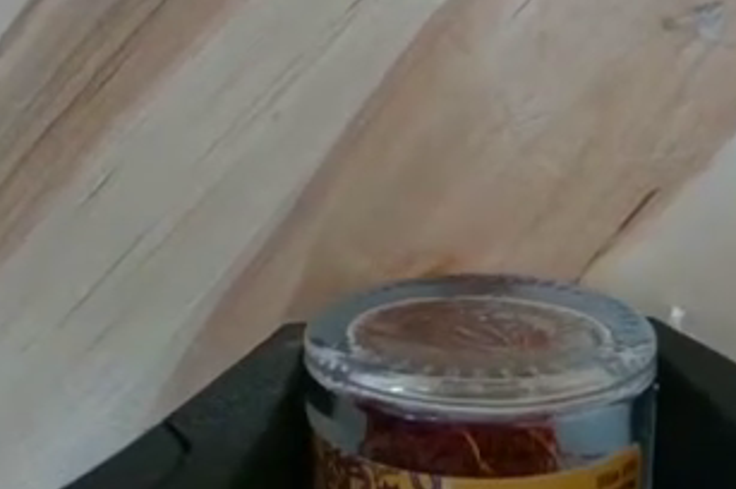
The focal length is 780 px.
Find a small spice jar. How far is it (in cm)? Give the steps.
Position in the image: (483, 389)
Opposite edges: (315, 459), (650, 459)
Apparent size = 650 − 315 = 335 px
True size ≈ 3.6 cm
Distance = focal length × true size ÷ apparent size = 780 × 3.6 ÷ 335 = 8.4 cm
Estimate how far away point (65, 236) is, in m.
0.110
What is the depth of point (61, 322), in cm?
11.2
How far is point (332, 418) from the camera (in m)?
0.082
